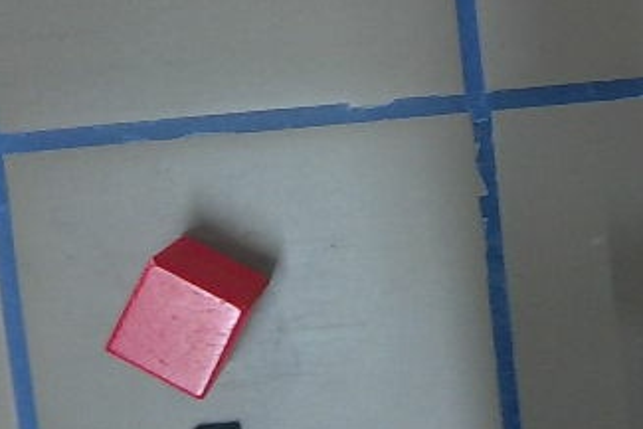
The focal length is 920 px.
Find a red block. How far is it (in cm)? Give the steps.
Pixel: (179, 327)
Opposite edges: (154, 374), (218, 253)
Size in the image = √((218 - 154)² + (374 - 253)²) = 137 px
True size ≈ 5.9 cm
Depth = focal length × true size / size in the image = 920 × 5.9 / 137 = 39.6 cm
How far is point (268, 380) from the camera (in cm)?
43.6
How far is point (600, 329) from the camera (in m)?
0.435
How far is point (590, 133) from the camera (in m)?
0.426
